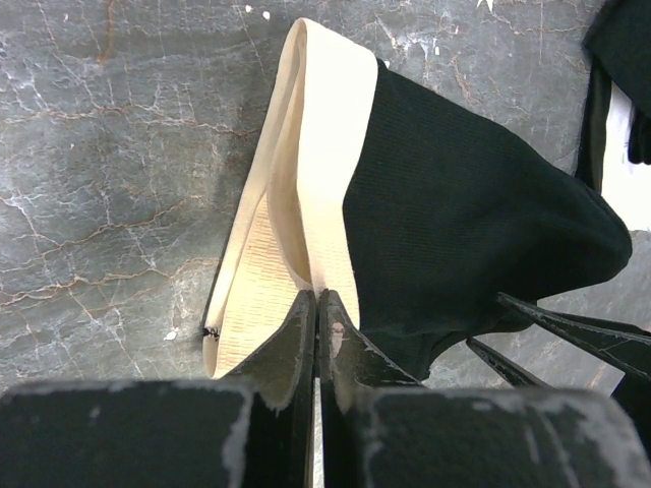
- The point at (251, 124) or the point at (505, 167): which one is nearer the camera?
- the point at (251, 124)
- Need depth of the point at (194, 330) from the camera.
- 18.6 centimetres
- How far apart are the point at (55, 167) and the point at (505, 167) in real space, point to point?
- 21.5 centimetres
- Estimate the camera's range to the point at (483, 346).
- 24.2 centimetres
